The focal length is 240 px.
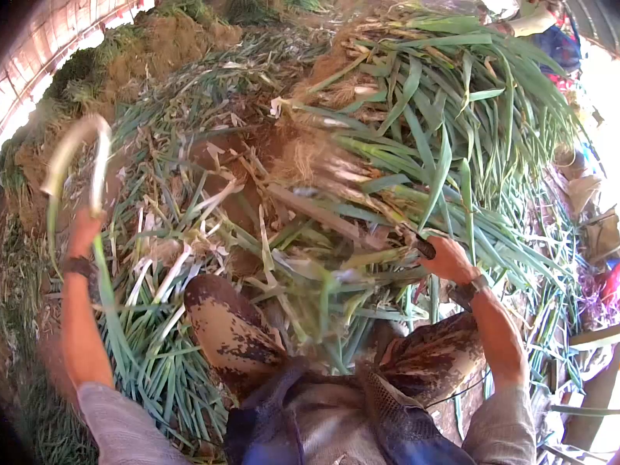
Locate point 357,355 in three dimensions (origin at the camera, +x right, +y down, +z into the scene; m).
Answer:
(0.169, 0.447, 0.770)

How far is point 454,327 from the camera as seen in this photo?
0.409 m

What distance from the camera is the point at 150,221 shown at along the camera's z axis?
2.902 ft

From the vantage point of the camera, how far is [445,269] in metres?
0.407

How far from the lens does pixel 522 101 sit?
0.401 meters

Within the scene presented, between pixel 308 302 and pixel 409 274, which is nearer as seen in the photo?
pixel 409 274

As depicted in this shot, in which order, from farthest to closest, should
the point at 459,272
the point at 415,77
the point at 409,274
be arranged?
the point at 409,274, the point at 415,77, the point at 459,272

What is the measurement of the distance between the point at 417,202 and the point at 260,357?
530 millimetres

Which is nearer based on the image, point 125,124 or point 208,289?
point 208,289

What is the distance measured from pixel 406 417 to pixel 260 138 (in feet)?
4.174

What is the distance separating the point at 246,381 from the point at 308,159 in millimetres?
594

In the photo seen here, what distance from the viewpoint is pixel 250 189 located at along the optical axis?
1.064 m

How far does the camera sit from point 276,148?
3.776ft

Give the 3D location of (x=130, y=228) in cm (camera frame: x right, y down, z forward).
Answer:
(-92.7, -2.7, 97.3)

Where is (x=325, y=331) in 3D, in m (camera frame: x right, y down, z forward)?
(0.054, 0.358, 0.809)

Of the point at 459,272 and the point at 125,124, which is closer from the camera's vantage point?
the point at 459,272

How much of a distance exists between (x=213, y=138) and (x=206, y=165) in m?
0.188

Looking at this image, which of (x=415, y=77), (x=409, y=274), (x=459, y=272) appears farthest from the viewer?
(x=409, y=274)

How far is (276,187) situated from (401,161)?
0.382 m

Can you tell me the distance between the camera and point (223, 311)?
420 millimetres

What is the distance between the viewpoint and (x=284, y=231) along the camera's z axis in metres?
0.964

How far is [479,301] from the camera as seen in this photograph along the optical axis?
1.091ft

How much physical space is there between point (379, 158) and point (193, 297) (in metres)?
0.587
